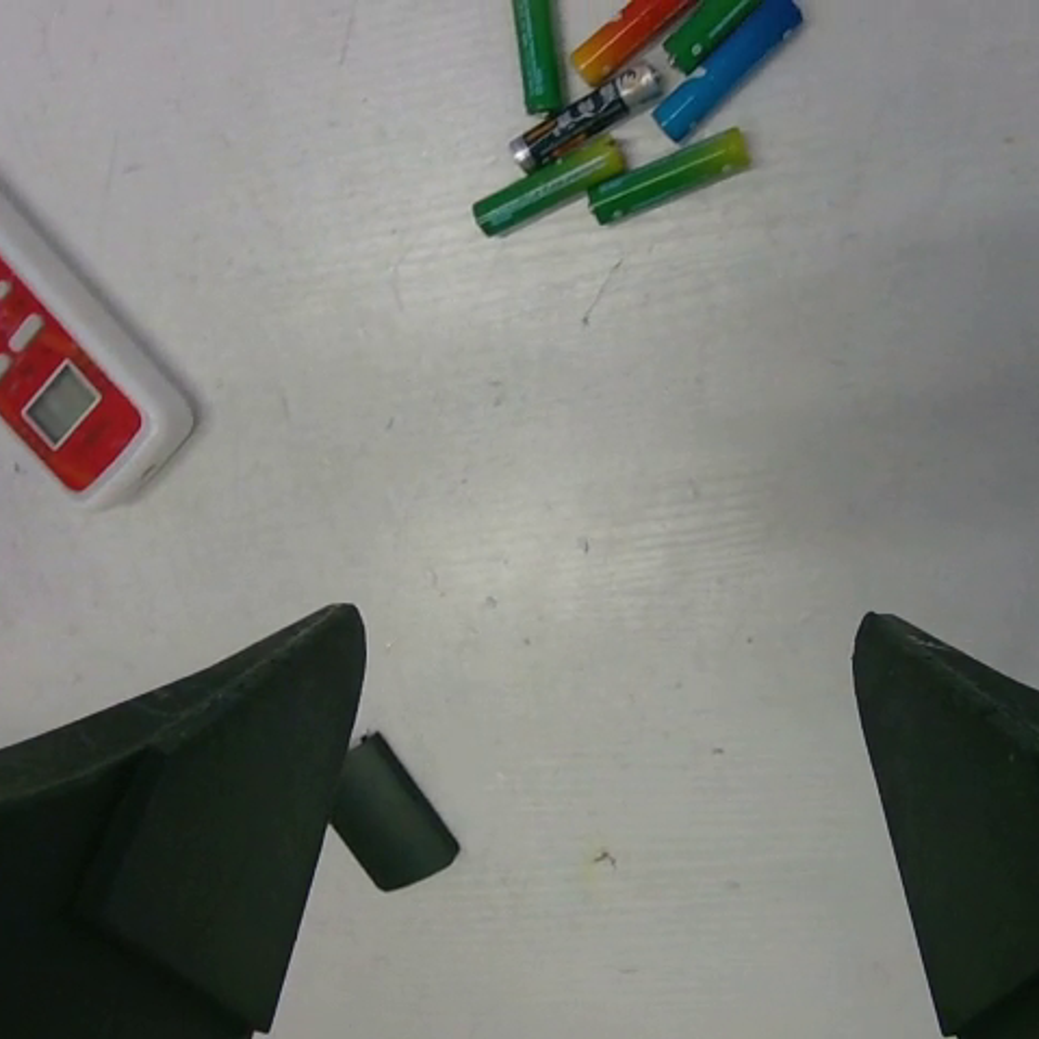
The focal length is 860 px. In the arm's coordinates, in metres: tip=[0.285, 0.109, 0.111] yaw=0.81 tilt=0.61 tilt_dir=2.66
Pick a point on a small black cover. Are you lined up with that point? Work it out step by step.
Small black cover: pixel (391, 807)
Where the gripper would land if lowered vertically: (682, 477)
Error right in the picture ~ -0.101 m
Error up in the picture ~ -0.125 m
Picture right, in the arm's axes = (cos(yaw), sin(yaw)) = (cos(0.81), sin(0.81)) = (0.689, 0.724)
Picture up, in the arm's axes = (-sin(yaw), cos(yaw)) = (-0.724, 0.689)
Move = error right * picture right + error up * picture up = -0.101 * (0.689, 0.724) + (-0.125) * (-0.724, 0.689) = (0.021, -0.159) m
Target = tip + move = (0.285, 0.109) + (0.021, -0.159) = (0.306, -0.050) m
Length of the move = sqrt(0.021**2 + (-0.159)**2) = 0.160 m
Lined up (within 0.02 m)? 0.160 >= 0.02, so no
